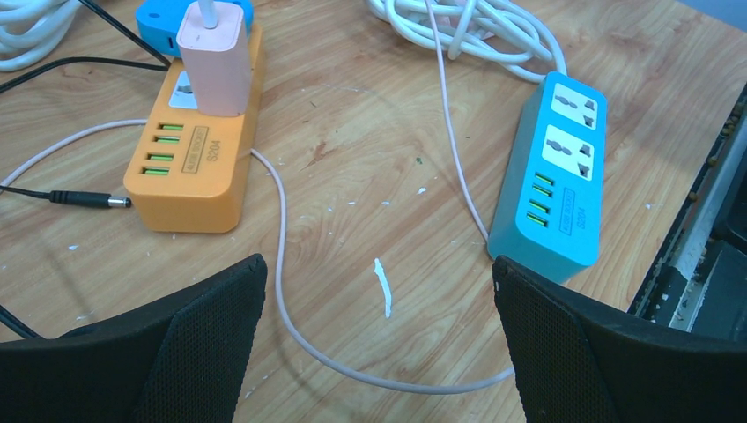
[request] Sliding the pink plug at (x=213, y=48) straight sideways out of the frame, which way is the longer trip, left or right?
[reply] right
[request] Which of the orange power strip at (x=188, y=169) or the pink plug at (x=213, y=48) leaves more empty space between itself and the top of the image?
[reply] the orange power strip
